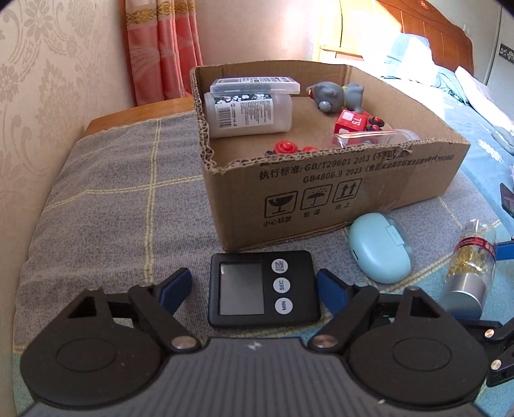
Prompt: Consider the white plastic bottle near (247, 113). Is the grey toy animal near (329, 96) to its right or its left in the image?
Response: right

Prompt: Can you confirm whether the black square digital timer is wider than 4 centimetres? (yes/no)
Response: Yes

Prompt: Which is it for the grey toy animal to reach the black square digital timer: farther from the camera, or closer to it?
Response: closer

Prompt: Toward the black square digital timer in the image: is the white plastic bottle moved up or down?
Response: down

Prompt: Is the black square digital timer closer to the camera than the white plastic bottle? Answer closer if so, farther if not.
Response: closer

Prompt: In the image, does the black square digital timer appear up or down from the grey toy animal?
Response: down

